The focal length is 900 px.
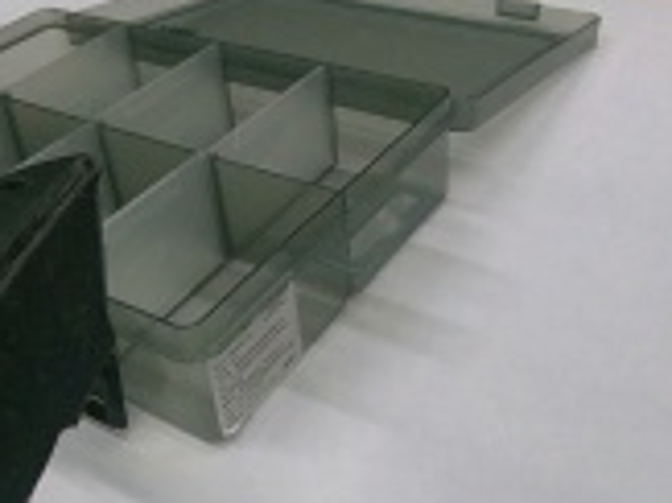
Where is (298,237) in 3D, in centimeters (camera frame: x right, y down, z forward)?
(-0.9, -0.4, 22.7)

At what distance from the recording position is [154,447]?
232 mm

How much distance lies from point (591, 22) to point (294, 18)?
14.2 centimetres

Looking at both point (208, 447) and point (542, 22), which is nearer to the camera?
point (208, 447)

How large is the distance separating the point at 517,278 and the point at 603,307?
27mm

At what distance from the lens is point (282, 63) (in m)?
0.318

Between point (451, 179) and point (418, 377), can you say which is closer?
point (418, 377)

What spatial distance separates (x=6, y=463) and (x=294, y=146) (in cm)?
23.1

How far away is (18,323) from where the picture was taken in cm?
8.0

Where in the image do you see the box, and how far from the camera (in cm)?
(142, 138), 27.8 cm

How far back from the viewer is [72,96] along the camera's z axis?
0.336 m

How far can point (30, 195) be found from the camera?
0.302 ft

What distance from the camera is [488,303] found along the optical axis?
0.267m

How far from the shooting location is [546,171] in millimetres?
320

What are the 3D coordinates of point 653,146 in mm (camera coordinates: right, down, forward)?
(117, -39, 328)

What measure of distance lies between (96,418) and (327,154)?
13.1cm

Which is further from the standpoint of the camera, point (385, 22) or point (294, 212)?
point (385, 22)

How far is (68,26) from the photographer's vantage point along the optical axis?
14.74 inches
